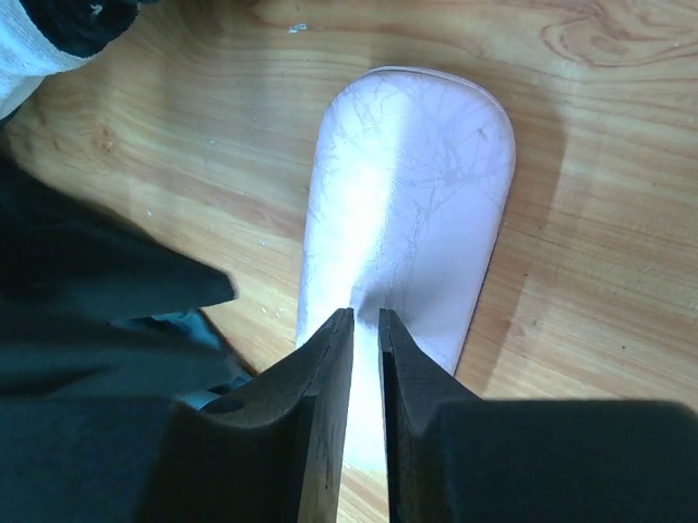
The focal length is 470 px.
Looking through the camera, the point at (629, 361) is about 5.7 in away.
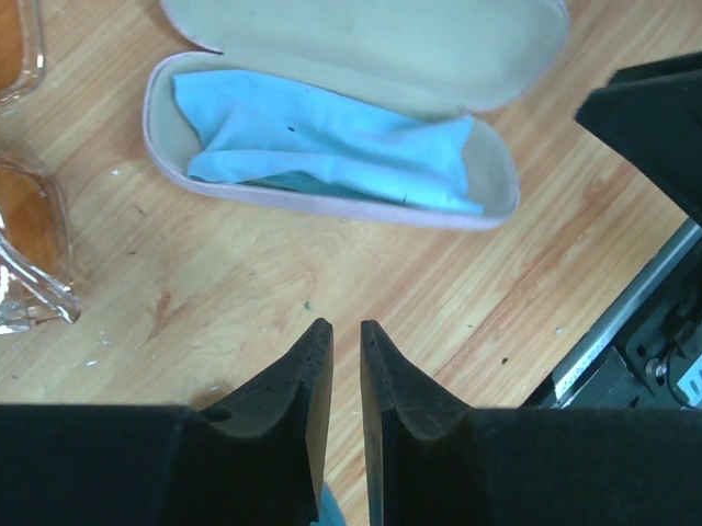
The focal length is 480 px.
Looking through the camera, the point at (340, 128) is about 7.9 in away.
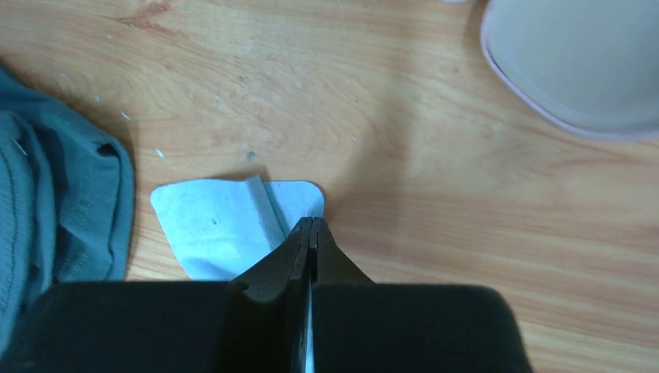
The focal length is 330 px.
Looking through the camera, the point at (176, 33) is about 5.1 in away.
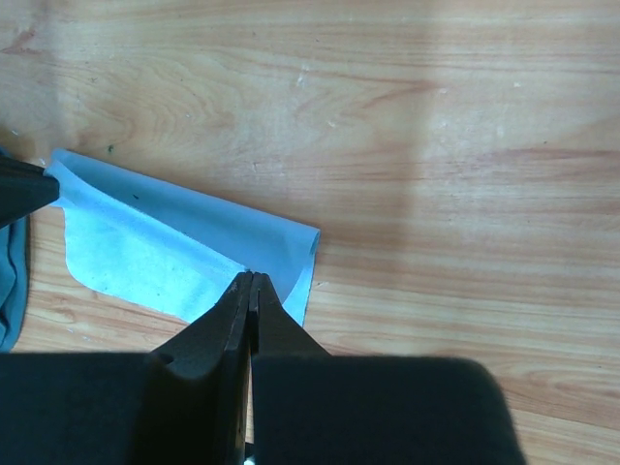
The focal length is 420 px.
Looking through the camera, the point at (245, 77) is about 6.6 in away.
